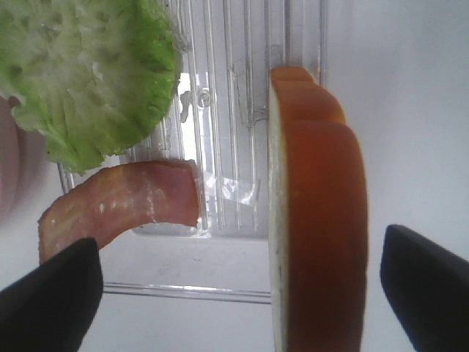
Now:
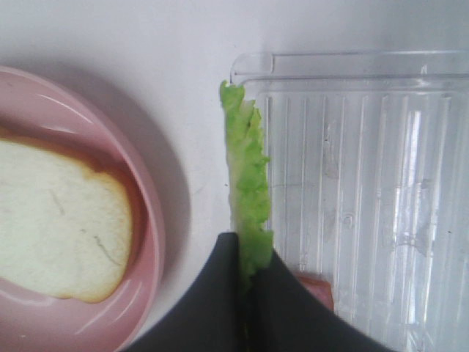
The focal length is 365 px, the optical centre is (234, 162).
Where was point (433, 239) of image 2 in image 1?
hidden
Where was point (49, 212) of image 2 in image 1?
out of view
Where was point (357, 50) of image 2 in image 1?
out of view
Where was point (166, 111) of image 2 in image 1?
out of view
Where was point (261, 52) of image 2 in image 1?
out of view
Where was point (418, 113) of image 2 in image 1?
out of view
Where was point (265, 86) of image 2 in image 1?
out of view
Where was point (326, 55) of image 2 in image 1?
out of view
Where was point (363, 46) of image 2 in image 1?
out of view
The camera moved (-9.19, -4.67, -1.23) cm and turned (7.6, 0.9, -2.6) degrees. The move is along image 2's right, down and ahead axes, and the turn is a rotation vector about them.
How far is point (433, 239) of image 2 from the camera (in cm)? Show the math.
In image 1: hidden, so can't triangulate
Depth by eye ≈ 23.1 cm
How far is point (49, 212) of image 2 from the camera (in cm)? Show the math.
In image 1: out of view, so can't triangulate
Depth by eye ≈ 23.3 cm
